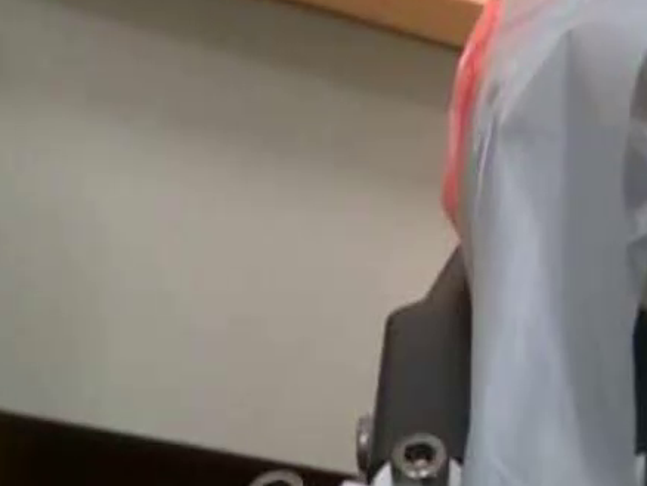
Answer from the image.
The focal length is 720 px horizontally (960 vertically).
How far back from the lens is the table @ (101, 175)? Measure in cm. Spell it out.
twenty-seven centimetres
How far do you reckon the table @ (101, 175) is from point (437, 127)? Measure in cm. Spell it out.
twelve centimetres
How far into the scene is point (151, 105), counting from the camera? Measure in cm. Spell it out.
twenty-six centimetres
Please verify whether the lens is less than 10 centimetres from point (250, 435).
no
